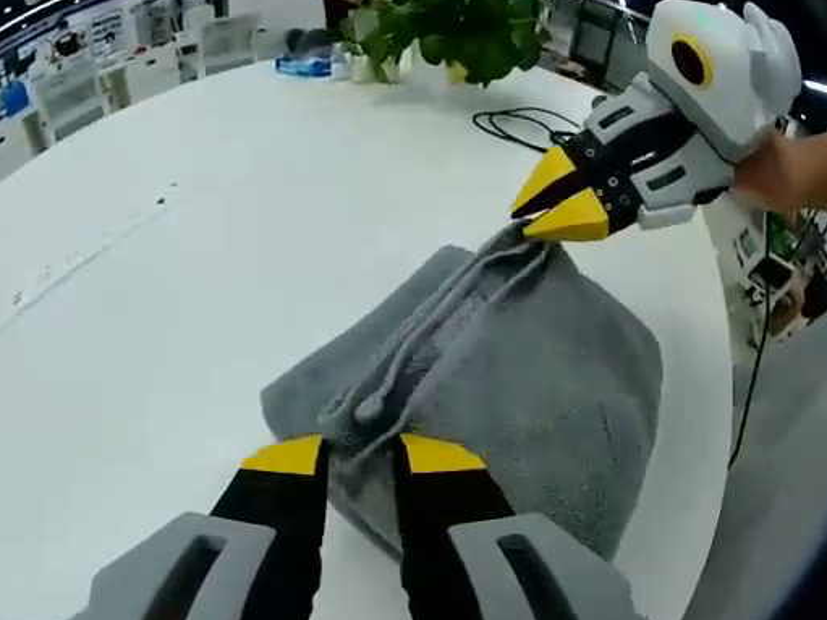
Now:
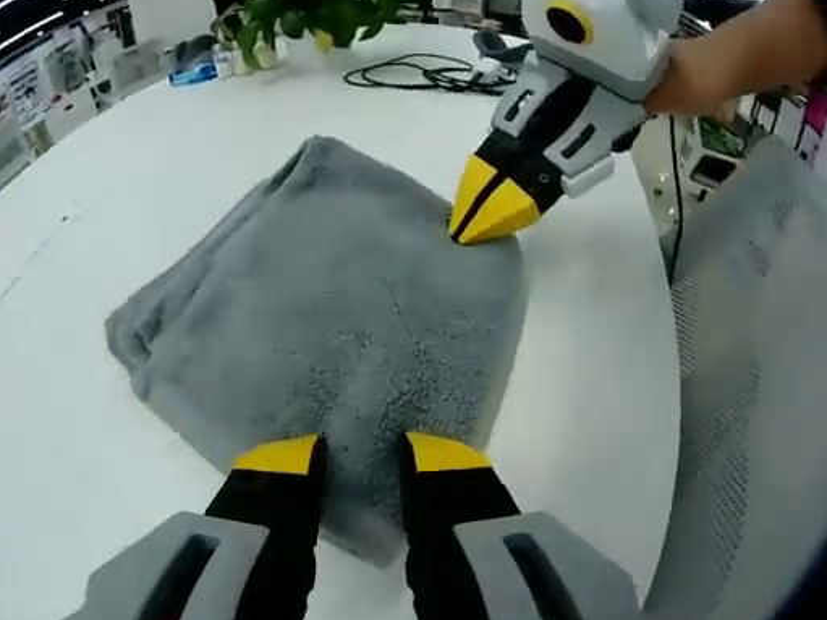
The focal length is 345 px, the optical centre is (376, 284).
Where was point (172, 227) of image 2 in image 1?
[314, 264]
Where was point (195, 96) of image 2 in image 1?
[305, 93]
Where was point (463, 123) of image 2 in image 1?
hidden
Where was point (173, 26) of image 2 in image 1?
[272, 7]
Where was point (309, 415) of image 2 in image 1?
hidden
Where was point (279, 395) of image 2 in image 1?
hidden
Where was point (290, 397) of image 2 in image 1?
hidden
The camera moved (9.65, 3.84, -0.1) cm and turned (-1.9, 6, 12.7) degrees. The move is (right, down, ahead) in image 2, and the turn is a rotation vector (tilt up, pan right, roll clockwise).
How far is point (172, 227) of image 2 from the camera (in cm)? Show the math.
Match in image 1: (314, 264)
Lens distortion: too large to triangulate
Estimated depth ≈ 25.4 cm
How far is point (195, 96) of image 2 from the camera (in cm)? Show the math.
Match in image 1: (305, 93)
Lens distortion: too large to triangulate
Estimated depth ≈ 54.9 cm
